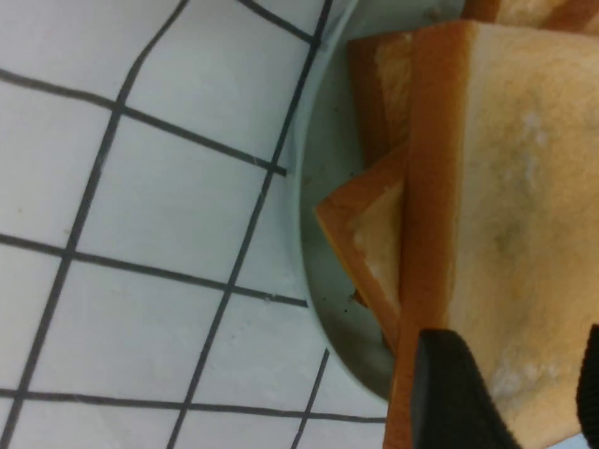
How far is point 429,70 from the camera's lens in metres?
0.127

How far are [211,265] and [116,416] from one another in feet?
0.177

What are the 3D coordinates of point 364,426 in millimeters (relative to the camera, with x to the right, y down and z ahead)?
(27, 84, 234)

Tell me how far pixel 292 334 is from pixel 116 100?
101mm

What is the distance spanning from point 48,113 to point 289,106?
7.1cm

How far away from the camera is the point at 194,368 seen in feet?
0.603

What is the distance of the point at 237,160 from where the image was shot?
0.573 ft

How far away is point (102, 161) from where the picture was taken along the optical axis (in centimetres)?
15.3

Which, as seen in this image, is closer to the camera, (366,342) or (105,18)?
(105,18)

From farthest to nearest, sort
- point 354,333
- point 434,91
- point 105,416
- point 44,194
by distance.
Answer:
point 354,333
point 105,416
point 44,194
point 434,91

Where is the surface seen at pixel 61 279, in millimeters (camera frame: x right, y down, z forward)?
(-65, 15, 154)

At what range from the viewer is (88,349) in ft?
0.535

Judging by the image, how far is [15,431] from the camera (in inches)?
6.17

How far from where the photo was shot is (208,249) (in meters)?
0.176

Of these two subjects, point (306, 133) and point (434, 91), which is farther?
point (306, 133)

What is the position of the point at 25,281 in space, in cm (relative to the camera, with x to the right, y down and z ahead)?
(-7.2, 1.5, 14.9)

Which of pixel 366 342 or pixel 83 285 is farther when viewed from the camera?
pixel 366 342

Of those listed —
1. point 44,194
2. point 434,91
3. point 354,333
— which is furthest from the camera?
point 354,333

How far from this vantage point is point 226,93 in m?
0.167

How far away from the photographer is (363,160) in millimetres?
195

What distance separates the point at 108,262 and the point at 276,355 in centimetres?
7.1

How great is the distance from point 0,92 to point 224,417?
0.403 feet

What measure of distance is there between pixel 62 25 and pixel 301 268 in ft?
0.330
